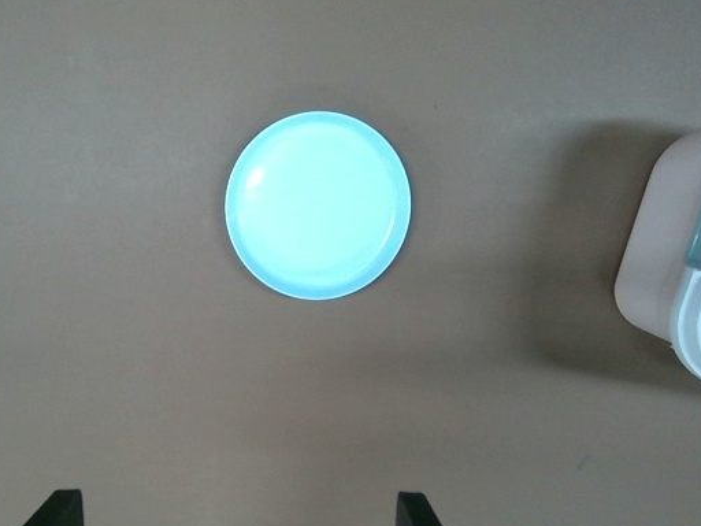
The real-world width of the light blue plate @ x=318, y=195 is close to 19 centimeters.
